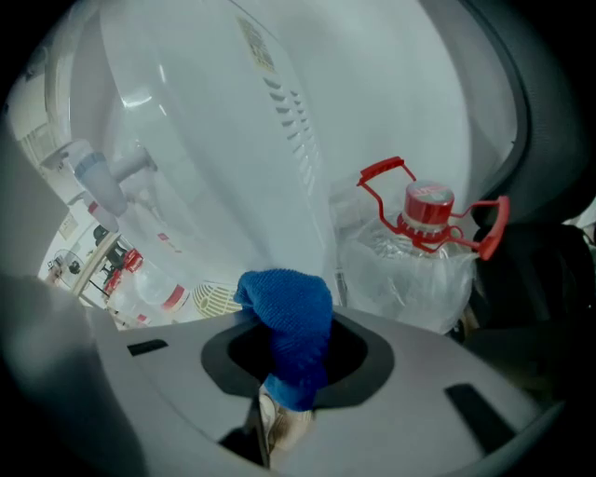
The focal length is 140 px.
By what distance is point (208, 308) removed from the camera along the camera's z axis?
195mm

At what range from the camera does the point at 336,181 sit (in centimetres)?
30.3

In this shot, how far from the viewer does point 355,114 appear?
197 millimetres

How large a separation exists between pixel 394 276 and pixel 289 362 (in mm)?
172

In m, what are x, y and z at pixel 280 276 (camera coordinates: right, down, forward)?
(-0.011, 0.024, 0.081)

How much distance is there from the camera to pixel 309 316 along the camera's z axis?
0.232ft

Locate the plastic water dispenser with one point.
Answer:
(215, 122)

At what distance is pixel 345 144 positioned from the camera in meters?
0.242

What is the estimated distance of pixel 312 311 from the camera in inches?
2.84

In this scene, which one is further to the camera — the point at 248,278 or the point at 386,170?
the point at 386,170

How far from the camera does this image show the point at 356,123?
0.685 feet

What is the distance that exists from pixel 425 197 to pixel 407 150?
0.569 feet

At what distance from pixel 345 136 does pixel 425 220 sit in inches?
8.16

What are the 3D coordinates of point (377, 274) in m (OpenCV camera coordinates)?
(0.117, 0.058, 0.189)

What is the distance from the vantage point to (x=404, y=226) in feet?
0.529

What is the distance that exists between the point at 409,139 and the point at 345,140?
0.129 meters

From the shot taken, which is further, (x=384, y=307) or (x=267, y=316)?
(x=384, y=307)

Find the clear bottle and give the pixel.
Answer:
(410, 265)

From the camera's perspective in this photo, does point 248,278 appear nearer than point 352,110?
Yes
